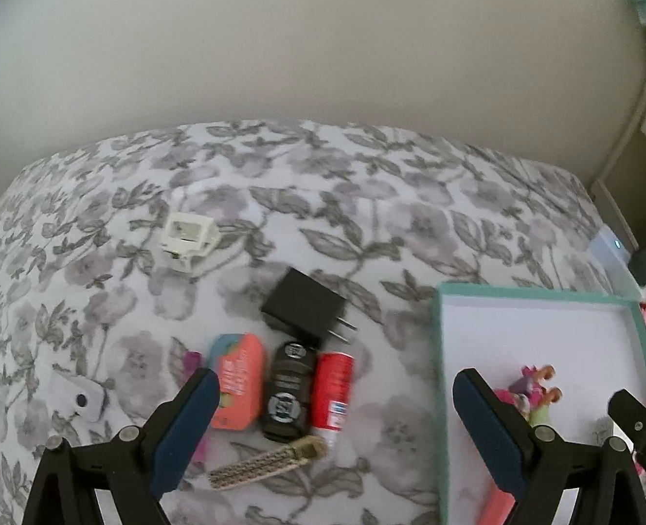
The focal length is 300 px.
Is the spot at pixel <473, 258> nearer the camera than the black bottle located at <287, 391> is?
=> No.
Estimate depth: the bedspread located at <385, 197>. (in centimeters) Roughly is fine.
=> Around 31 cm.
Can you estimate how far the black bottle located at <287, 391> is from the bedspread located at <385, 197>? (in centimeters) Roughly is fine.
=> Around 22 cm.
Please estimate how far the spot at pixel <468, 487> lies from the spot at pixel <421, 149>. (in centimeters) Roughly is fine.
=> Around 39 cm.
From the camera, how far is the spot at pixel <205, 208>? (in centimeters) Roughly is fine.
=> Around 29 cm.
